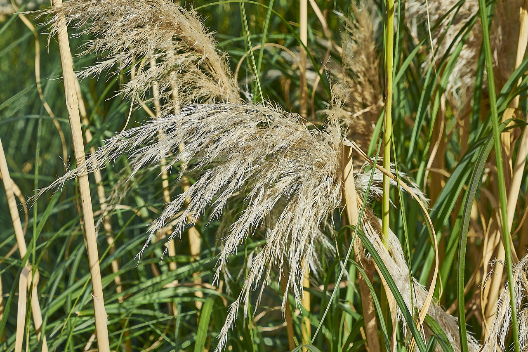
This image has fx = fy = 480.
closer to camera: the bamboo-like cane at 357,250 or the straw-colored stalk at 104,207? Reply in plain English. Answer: In the depth comparison of the bamboo-like cane at 357,250 and the straw-colored stalk at 104,207, the closer one is the bamboo-like cane.
